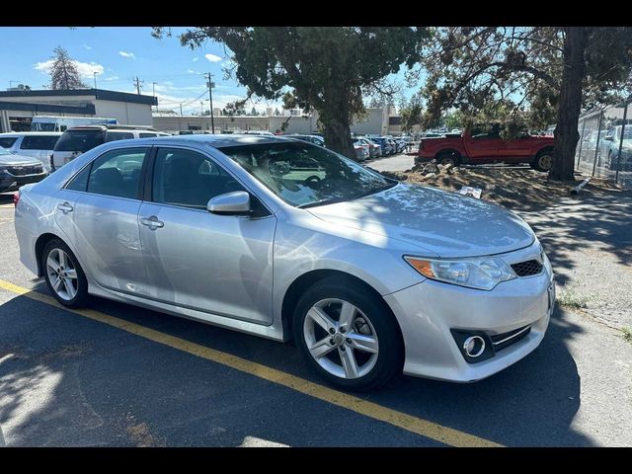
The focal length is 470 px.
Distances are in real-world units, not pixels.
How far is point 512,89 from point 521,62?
1662 millimetres

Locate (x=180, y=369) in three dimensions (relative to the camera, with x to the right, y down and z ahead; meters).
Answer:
(-0.99, 0.97, 3.44)

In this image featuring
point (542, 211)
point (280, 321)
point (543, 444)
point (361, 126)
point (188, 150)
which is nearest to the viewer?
point (543, 444)

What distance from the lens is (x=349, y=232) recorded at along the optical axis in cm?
292

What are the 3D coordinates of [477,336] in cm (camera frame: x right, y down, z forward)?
(93, 57, 271)

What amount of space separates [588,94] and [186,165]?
18064 mm

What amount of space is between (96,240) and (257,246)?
1.78 m

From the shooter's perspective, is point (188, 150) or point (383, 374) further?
point (188, 150)

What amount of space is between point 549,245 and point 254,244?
4639 mm

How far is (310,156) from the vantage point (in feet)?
13.8

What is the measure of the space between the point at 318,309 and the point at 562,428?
1.55m

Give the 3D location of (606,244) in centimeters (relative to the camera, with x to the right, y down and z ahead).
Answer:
(384, 10, 622)

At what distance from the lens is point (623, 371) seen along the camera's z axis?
10.6 ft

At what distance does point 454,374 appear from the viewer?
2.70m

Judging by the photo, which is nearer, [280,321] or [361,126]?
[280,321]

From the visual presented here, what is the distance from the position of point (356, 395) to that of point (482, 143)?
16.5 metres

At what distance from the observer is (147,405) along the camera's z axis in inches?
118

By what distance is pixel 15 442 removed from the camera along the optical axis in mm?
2691

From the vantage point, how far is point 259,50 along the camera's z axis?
13.8 m

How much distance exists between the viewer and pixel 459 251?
9.07ft

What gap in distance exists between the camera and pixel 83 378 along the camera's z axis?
3344 mm

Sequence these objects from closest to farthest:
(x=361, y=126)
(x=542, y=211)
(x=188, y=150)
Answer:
(x=188, y=150)
(x=542, y=211)
(x=361, y=126)

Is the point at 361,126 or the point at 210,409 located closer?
the point at 210,409
